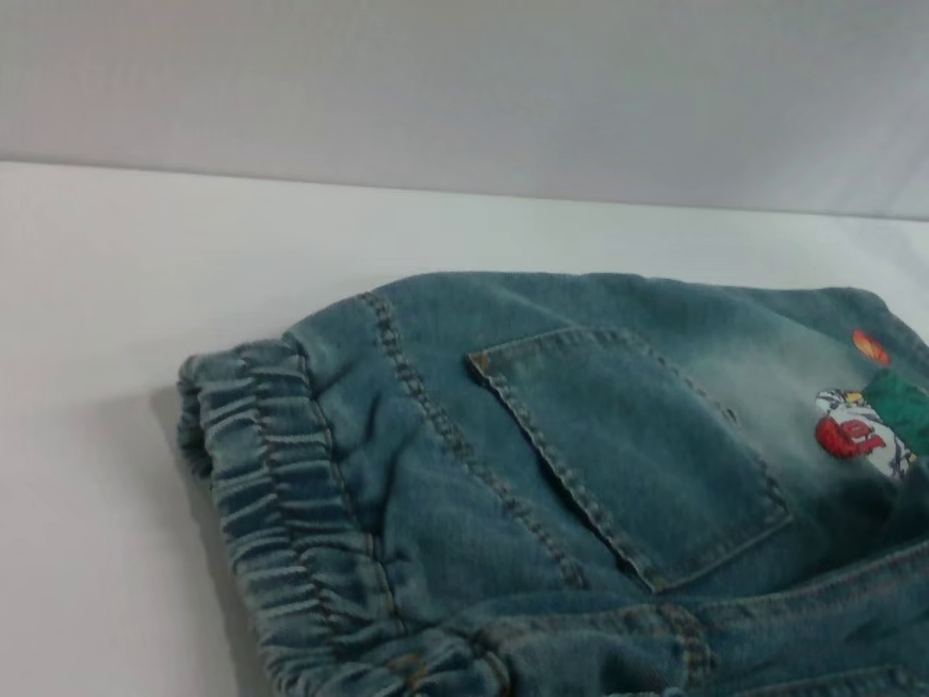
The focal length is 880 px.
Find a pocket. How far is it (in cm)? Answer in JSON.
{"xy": [653, 461], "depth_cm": 44.3}
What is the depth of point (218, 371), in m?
0.35
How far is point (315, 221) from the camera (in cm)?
47.7
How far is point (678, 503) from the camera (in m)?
0.43
